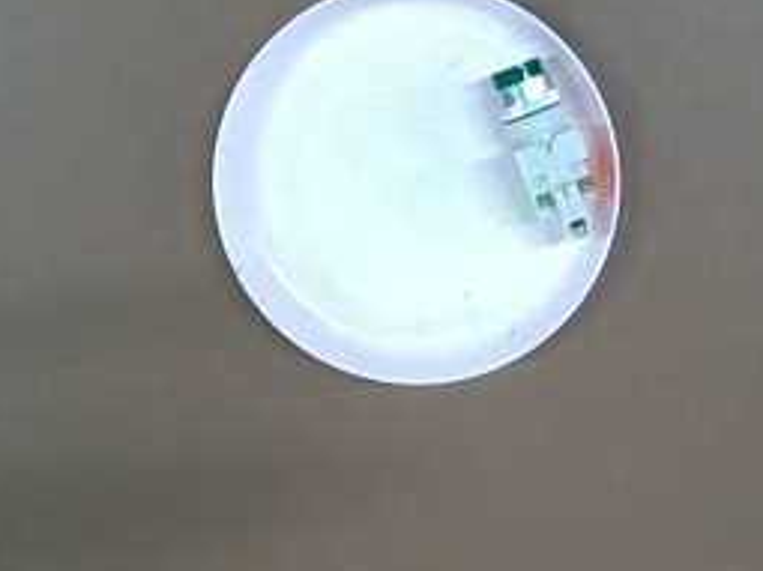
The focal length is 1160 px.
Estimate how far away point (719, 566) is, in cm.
57.5
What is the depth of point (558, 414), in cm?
56.3
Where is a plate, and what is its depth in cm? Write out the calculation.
Position in the image: (378, 225)
Edges: (213, 182), (617, 182)
Size in pixels = 617 - 213 = 404 px
Physical size ≈ 18.7 cm
Depth = focal length * physical size / size in pixels = 1160 * 18.7 / 404 = 53.7 cm
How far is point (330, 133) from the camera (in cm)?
54.0
